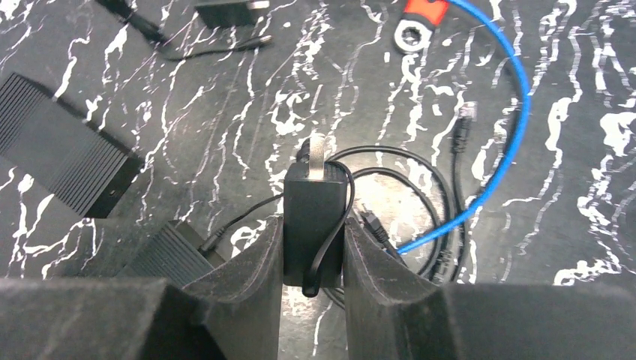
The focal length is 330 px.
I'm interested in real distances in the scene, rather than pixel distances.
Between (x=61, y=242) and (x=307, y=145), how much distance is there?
249 mm

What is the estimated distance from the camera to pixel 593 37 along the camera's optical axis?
0.31 m

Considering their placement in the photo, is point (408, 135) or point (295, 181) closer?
point (295, 181)

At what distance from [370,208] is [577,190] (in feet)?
0.62

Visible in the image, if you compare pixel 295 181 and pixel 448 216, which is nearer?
pixel 295 181

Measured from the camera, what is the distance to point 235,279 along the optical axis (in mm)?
79

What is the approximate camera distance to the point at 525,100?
0.963ft

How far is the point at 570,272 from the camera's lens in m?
0.29

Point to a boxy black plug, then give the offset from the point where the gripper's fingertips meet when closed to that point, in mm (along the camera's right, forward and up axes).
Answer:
[312,202], offset (-1, -19, 11)

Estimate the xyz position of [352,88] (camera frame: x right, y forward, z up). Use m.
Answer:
(0.032, 0.309, 0.090)

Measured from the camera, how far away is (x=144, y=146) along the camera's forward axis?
0.31m

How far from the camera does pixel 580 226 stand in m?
0.29

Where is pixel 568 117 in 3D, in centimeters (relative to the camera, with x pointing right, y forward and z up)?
(23.2, 29.9, 6.1)

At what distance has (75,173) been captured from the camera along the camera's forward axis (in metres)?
0.28

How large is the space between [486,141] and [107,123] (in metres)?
0.36

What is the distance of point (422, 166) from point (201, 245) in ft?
0.71

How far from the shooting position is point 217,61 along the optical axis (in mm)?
316
